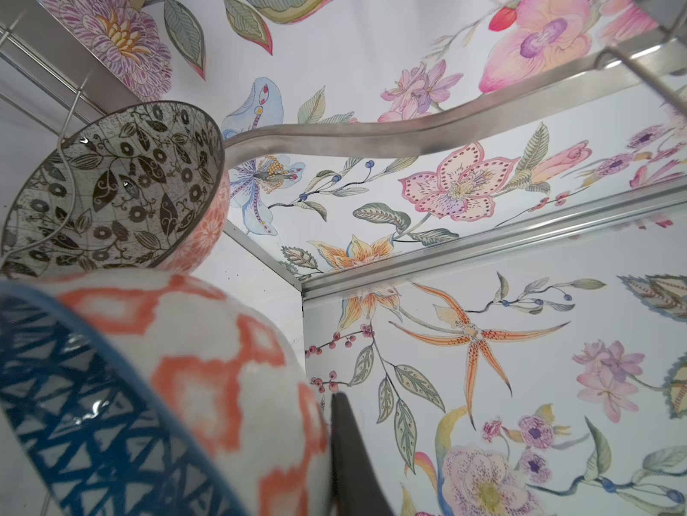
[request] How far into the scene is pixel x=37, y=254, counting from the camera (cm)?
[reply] It's 13.0 cm away.
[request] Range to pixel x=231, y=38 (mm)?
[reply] Maybe 232 mm.
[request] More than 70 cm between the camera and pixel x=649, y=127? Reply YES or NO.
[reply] NO
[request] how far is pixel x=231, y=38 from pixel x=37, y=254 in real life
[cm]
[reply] The distance is about 21.4 cm.
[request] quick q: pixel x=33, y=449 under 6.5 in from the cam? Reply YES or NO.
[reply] YES
